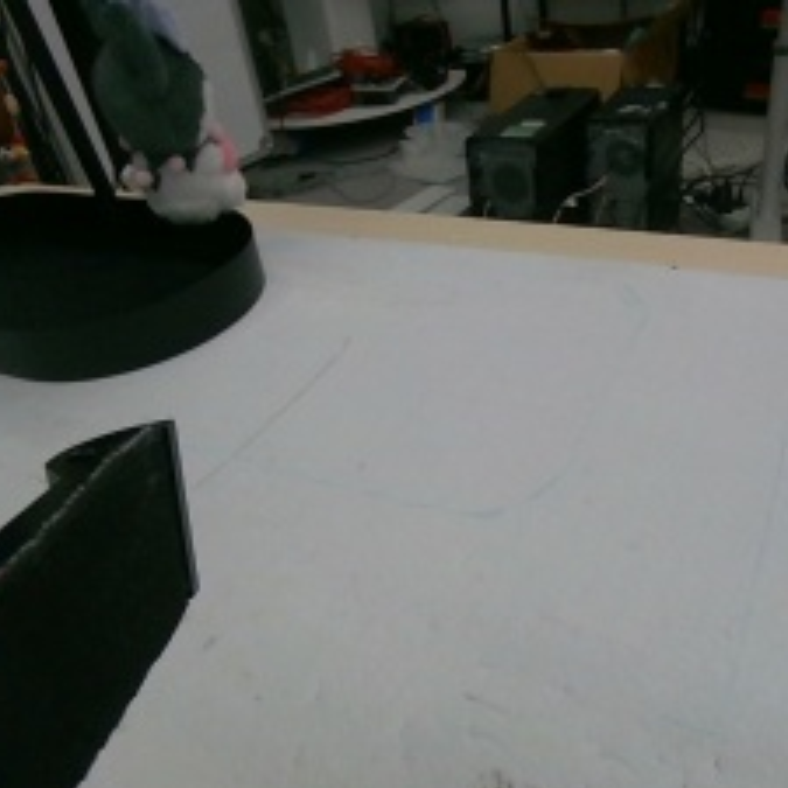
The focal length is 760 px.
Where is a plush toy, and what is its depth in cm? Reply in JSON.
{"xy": [152, 89], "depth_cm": 40.1}
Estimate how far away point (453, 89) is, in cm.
263.9
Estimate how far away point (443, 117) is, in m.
2.653
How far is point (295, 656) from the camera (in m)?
0.224
